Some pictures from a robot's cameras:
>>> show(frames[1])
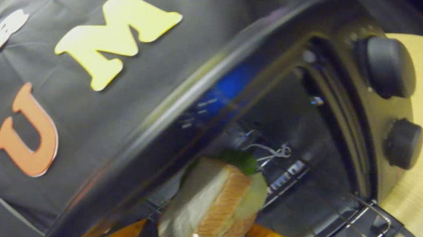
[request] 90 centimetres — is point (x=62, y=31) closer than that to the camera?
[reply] Yep.
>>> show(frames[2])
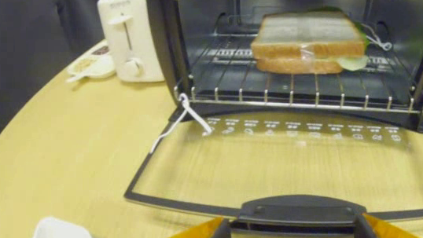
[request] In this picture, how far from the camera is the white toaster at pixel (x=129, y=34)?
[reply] The distance between the lens and the white toaster at pixel (x=129, y=34) is 29.8 centimetres.
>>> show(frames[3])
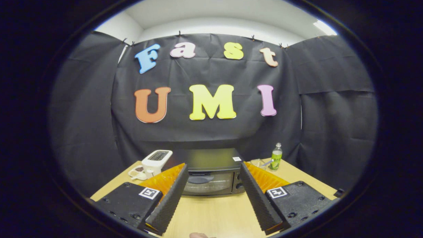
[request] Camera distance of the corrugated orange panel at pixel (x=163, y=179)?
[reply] From the viewpoint of this photo, the corrugated orange panel at pixel (x=163, y=179) is 9.2 centimetres away.
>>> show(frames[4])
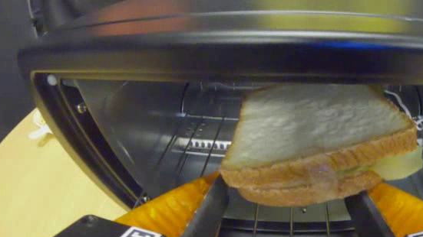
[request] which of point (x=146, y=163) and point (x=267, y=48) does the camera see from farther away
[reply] Checking point (x=146, y=163) against point (x=267, y=48), the farther from the camera turns out to be point (x=146, y=163).
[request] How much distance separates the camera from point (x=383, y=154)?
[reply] The picture puts point (x=383, y=154) at a depth of 9.5 centimetres.
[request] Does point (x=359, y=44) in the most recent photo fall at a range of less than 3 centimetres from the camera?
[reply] Nope.
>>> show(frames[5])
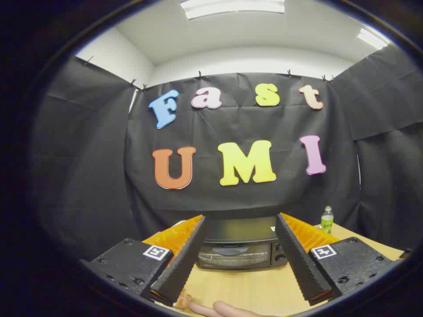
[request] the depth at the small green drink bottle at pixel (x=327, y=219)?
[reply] The camera is separated from the small green drink bottle at pixel (x=327, y=219) by 39.4 centimetres.
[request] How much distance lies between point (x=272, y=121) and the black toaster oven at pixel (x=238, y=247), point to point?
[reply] A string stretched from point (x=272, y=121) to the black toaster oven at pixel (x=238, y=247) would measure 91.8 centimetres.
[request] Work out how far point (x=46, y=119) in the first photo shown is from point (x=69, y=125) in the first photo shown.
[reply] From point (x=46, y=119) in the first photo shown to point (x=69, y=125) in the first photo shown it is 9.7 centimetres.
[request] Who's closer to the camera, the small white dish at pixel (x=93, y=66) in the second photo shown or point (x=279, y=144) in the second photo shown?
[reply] Out of the small white dish at pixel (x=93, y=66) in the second photo shown and point (x=279, y=144) in the second photo shown, closest to the camera is point (x=279, y=144) in the second photo shown.
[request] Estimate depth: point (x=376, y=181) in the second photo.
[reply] Along the camera's viewing axis, point (x=376, y=181) in the second photo is 18.2 centimetres out.
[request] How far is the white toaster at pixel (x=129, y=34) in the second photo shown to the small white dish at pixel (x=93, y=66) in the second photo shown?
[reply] The white toaster at pixel (x=129, y=34) in the second photo shown and the small white dish at pixel (x=93, y=66) in the second photo shown are 16.2 centimetres apart.
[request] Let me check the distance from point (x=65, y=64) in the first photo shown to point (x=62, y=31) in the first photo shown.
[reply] The segment joining point (x=65, y=64) in the first photo shown and point (x=62, y=31) in the first photo shown has a length of 17.4 centimetres.
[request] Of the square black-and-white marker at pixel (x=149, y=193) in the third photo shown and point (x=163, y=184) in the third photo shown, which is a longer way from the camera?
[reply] Between the square black-and-white marker at pixel (x=149, y=193) in the third photo shown and point (x=163, y=184) in the third photo shown, the more distant from the lens is point (x=163, y=184) in the third photo shown.
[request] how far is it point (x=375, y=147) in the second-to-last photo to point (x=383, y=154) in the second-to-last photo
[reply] The real-world distance between point (x=375, y=147) in the second-to-last photo and point (x=383, y=154) in the second-to-last photo is approximately 0.6 centimetres.
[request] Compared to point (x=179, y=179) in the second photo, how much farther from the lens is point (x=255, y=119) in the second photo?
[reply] Point (x=255, y=119) in the second photo sits deeper in the scene than point (x=179, y=179) in the second photo, by 5.2 centimetres.
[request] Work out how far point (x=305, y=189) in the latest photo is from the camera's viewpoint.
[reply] Seen from the camera, point (x=305, y=189) in the latest photo lies at a depth of 71.8 centimetres.
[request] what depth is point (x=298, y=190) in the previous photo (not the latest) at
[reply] The z-distance from the camera to point (x=298, y=190) in the previous photo (not the latest) is 11.2 centimetres.
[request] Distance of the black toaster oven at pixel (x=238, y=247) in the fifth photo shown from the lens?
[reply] Measured from the camera, the black toaster oven at pixel (x=238, y=247) in the fifth photo shown is 33.7 centimetres away.
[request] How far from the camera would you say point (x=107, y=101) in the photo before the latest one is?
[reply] In camera coordinates, point (x=107, y=101) in the photo before the latest one has a depth of 14.6 centimetres.
